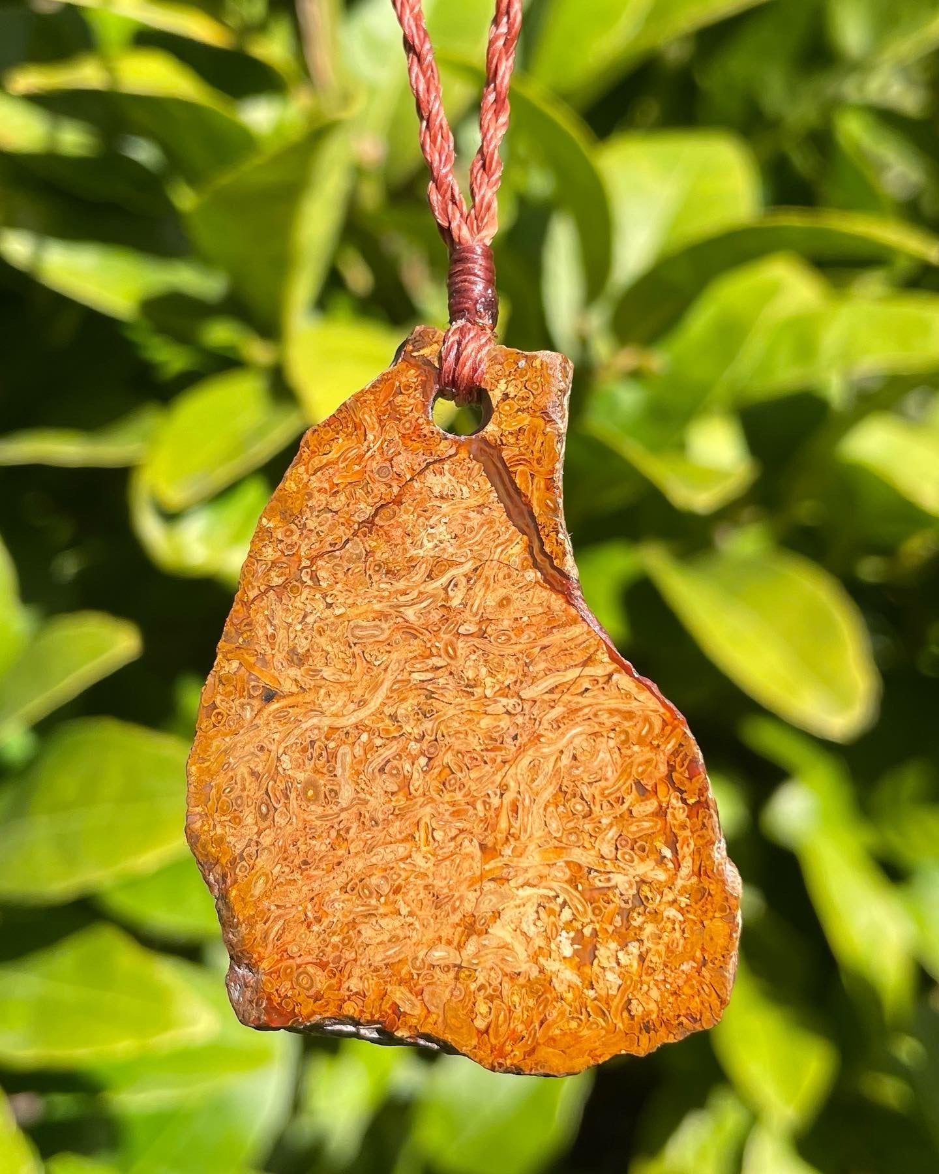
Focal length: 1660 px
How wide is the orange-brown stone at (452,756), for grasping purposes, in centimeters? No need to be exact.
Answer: 4 cm
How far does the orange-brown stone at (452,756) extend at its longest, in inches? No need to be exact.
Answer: 2 in
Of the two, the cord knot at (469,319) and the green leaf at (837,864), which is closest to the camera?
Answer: the cord knot
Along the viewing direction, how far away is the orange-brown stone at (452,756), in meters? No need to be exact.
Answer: 0.13 m
